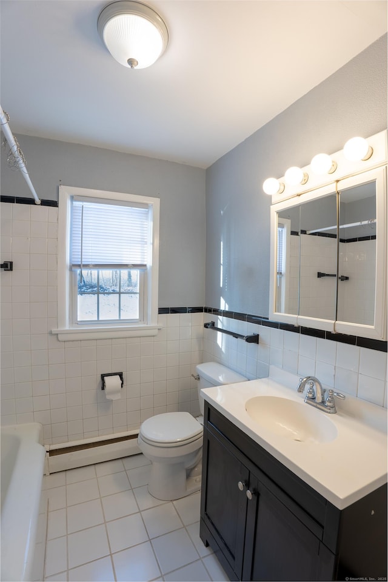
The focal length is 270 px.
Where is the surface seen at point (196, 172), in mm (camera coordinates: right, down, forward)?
(20, -1096, 2514)

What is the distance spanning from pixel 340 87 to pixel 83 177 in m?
1.77

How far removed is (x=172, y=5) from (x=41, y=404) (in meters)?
2.46

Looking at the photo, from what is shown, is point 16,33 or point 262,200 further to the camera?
point 262,200

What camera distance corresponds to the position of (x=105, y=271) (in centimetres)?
229

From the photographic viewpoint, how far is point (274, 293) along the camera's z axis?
1667 mm

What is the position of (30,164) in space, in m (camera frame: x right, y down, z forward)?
(-1.20, -0.92, 1.99)

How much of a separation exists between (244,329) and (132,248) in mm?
1163

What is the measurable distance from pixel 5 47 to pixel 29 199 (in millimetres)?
926

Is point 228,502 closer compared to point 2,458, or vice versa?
point 228,502

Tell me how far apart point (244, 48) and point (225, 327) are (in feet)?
5.62

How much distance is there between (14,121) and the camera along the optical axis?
1.81 metres

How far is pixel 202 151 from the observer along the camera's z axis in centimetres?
223

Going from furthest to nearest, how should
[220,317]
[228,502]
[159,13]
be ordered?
[220,317] → [228,502] → [159,13]

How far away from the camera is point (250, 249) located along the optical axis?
6.40 ft

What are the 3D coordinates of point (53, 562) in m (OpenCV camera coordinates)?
(-0.72, 1.40, 1.40)

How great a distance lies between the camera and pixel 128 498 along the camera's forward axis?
6.02 feet

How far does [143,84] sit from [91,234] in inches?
44.8

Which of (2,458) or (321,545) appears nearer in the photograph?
(321,545)

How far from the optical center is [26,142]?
1.97 metres

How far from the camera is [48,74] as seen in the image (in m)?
1.40

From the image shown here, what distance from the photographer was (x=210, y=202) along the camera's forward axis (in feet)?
8.12

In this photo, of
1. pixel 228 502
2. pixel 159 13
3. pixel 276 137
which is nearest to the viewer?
pixel 159 13
